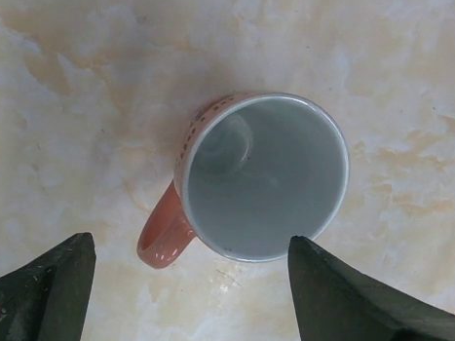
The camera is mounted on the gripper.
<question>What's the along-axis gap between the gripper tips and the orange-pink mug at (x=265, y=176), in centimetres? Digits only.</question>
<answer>7.0</answer>
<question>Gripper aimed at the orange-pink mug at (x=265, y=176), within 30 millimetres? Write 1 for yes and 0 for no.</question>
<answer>0</answer>
